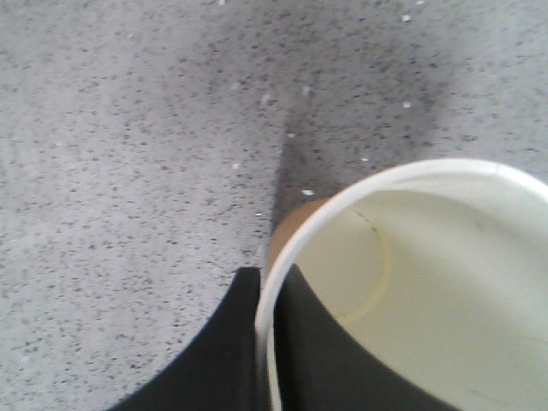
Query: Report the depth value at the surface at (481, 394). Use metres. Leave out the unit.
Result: 0.122
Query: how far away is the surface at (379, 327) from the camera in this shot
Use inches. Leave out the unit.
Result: 6.8
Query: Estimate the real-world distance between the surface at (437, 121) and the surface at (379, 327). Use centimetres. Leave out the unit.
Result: 11.3
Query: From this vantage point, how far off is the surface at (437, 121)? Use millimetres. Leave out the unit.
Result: 223
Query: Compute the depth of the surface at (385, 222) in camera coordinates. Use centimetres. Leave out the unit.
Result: 18.1
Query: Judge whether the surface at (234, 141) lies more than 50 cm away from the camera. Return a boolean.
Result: false
